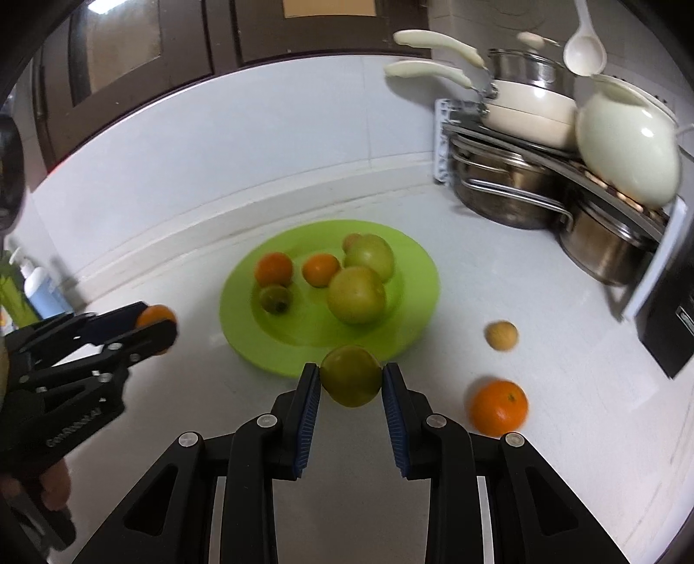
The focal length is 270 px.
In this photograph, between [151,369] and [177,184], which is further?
[177,184]

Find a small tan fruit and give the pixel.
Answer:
[500,335]

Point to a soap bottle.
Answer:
(41,290)

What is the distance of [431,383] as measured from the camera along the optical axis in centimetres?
19.6

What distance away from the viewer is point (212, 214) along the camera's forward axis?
36.0cm

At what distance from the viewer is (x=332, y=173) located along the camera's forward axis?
15.86 inches

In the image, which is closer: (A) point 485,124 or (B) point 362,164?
(A) point 485,124

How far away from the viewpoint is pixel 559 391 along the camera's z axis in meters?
0.168

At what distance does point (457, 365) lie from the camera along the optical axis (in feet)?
0.668

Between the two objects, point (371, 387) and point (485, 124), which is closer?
point (371, 387)

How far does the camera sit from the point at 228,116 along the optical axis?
28.1cm

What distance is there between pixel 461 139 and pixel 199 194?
1.321 ft

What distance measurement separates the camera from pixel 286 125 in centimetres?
32.5

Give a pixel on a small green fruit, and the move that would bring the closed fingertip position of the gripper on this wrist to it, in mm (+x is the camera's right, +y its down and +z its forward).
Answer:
[351,382], offset (-1, 0, -17)

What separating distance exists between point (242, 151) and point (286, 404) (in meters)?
0.373

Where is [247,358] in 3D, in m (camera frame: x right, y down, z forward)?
(-0.084, 0.049, 0.204)

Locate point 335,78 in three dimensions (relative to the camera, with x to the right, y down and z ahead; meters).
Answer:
(-0.022, -0.326, 0.296)

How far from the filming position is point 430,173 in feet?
1.482

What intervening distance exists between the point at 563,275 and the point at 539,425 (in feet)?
0.703

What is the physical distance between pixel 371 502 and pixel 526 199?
362mm
